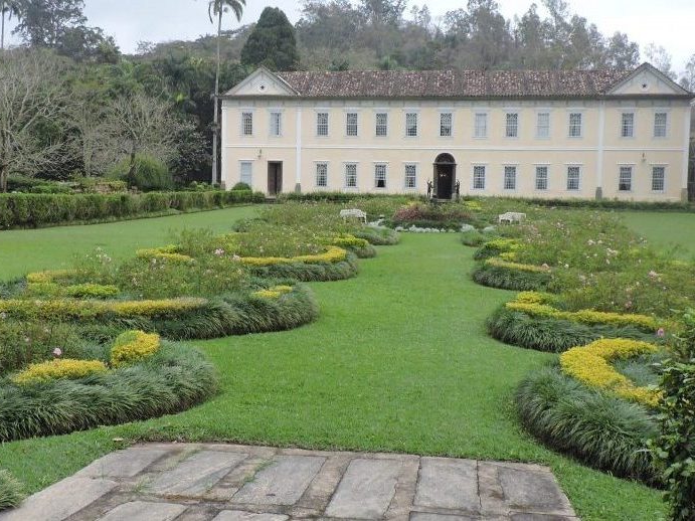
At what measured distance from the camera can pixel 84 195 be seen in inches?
949

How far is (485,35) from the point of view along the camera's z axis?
216 ft

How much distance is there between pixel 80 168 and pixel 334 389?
35.4 meters

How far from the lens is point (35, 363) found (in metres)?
6.22

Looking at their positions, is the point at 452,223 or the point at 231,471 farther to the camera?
the point at 452,223

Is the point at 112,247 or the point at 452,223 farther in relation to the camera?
the point at 452,223

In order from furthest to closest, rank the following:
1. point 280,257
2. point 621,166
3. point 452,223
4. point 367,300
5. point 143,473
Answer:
point 621,166 → point 452,223 → point 280,257 → point 367,300 → point 143,473

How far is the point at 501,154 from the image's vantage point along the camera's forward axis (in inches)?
1616

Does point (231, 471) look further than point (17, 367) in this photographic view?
No

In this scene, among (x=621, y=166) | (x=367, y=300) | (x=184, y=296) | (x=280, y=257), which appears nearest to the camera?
(x=184, y=296)

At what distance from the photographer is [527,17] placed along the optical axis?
6802 centimetres

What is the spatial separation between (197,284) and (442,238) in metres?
12.2

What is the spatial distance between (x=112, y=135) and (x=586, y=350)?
3533cm

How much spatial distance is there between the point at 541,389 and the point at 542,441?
56 centimetres

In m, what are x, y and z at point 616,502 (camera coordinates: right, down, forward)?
(1.32, 1.19, 4.38)

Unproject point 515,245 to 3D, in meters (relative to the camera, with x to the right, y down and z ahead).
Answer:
(2.98, -0.26, 15.67)

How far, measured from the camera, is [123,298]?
903 centimetres

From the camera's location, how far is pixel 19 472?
441 centimetres

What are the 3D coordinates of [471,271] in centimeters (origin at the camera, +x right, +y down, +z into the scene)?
(201, 17, 1437)

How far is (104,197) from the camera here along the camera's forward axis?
24.7 meters

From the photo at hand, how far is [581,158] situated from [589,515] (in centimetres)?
3817

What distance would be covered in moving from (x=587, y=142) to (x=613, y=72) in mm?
3539

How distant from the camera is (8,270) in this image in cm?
1291
